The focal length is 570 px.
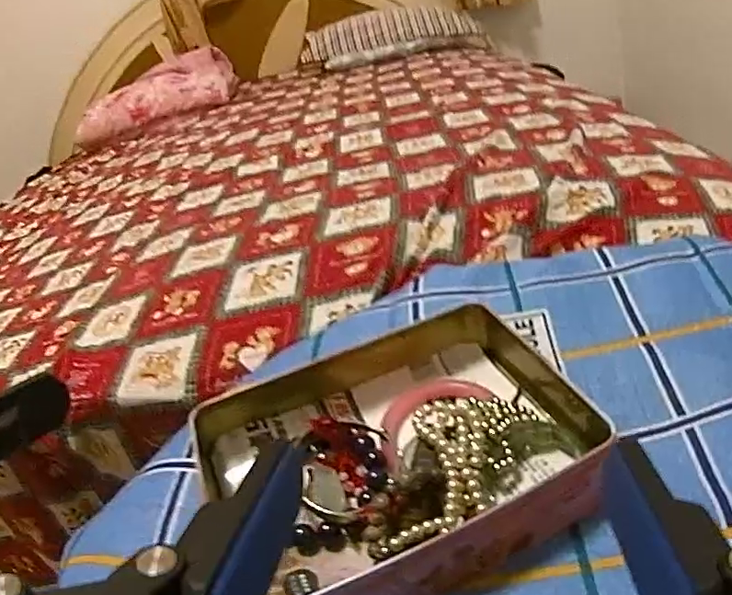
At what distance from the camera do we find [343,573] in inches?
10.27

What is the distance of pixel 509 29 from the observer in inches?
84.17

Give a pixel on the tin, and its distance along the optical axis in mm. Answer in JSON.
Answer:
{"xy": [463, 566], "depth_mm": 233}

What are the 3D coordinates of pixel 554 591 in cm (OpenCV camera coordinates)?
(8.4, 13.7, 22.5)

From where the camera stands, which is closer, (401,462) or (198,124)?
(401,462)

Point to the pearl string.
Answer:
(463,470)

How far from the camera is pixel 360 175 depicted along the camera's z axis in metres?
0.803

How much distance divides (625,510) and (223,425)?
0.278 m

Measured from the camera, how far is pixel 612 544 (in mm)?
236

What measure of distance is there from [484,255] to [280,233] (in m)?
0.256

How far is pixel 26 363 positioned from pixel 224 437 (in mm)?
383

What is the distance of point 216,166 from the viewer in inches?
42.31

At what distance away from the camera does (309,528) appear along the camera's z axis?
0.283 metres

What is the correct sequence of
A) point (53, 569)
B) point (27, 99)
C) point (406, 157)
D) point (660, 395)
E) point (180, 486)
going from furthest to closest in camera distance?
point (27, 99), point (406, 157), point (53, 569), point (180, 486), point (660, 395)

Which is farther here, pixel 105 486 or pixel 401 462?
pixel 105 486

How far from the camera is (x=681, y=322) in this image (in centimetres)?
34.2

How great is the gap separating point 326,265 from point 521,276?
0.203 m

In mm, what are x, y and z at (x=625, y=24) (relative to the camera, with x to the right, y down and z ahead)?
(1072, -1186, 2019)

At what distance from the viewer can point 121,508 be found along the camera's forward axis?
0.321m
